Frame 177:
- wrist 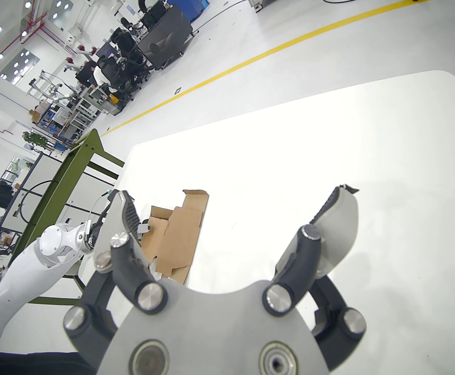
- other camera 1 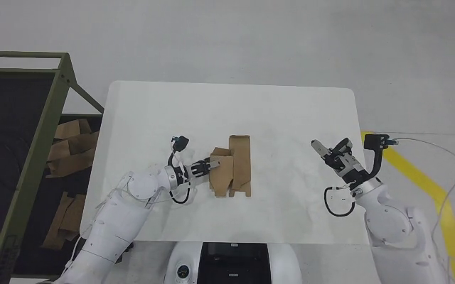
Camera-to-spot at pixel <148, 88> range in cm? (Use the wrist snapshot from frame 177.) 365.2
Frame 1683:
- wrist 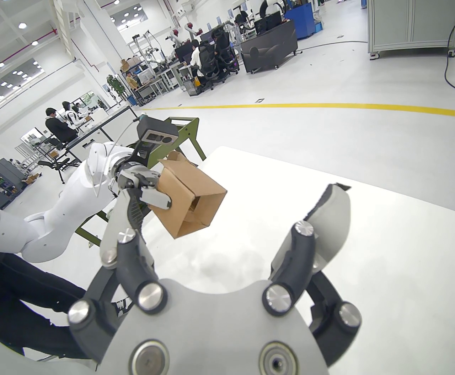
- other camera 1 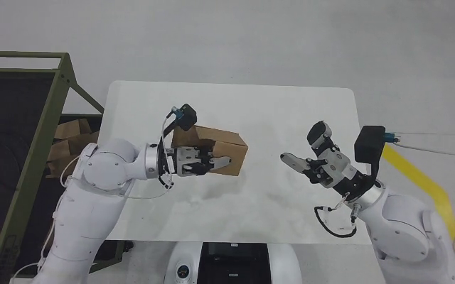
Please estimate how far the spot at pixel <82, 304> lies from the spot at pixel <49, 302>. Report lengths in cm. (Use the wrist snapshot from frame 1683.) 116.2
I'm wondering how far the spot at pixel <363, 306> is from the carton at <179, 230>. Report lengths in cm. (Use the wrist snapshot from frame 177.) 34.2
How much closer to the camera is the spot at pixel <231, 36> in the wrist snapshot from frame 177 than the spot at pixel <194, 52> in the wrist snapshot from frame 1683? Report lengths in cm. 154.6
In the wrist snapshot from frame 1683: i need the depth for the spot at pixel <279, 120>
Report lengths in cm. 200.2
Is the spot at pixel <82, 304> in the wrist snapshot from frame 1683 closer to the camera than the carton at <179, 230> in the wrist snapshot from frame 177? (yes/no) Yes.
